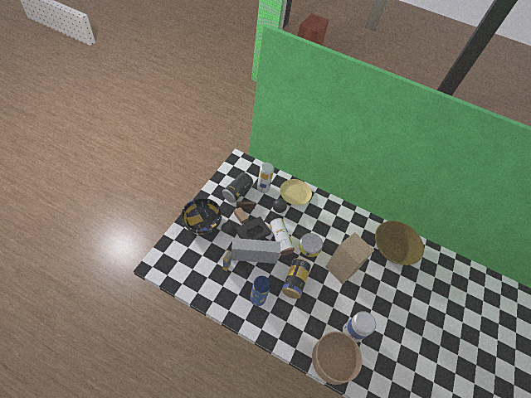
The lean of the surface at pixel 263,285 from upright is 89 deg.
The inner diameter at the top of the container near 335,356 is 13.1 cm.
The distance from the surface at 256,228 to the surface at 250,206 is 9.6 cm.
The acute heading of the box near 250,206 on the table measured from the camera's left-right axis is 3 deg.
